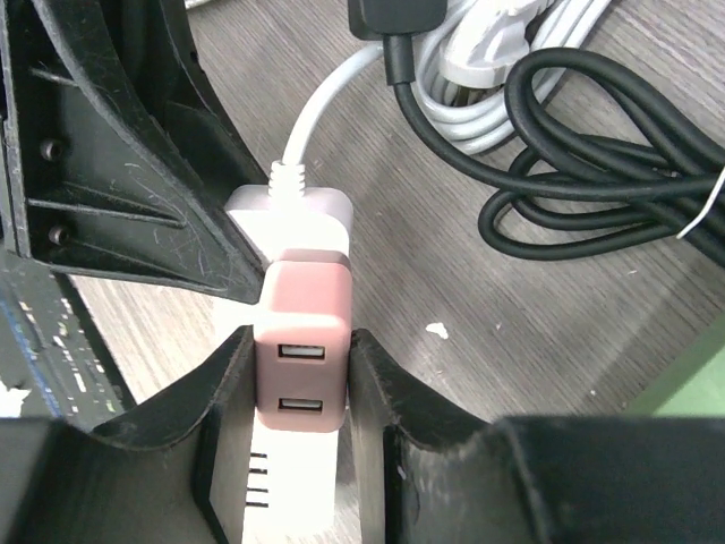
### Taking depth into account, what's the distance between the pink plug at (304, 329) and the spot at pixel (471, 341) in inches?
4.9

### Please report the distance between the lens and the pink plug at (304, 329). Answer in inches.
4.9

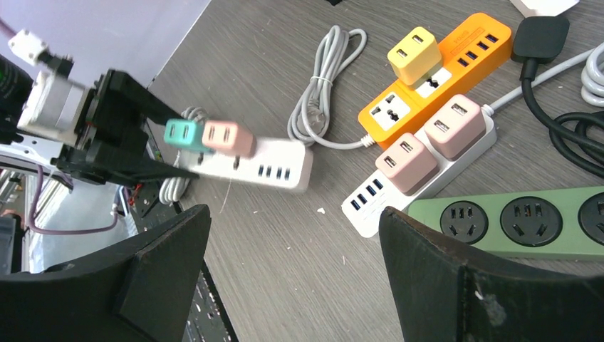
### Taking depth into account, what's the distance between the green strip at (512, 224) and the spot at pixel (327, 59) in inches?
11.0

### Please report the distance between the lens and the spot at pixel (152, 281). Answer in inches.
3.6

